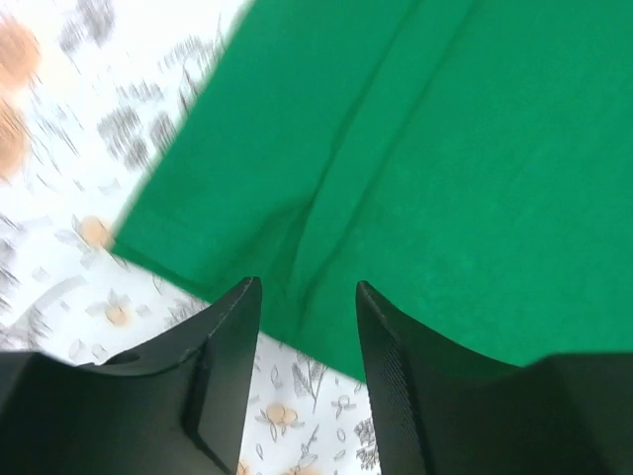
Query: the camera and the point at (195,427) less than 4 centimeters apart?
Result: no
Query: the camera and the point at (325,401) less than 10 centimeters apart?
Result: no
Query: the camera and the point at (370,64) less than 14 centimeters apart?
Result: no
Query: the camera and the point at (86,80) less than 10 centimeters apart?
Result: no
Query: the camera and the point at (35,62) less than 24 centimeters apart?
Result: yes
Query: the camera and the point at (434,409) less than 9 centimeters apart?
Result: yes
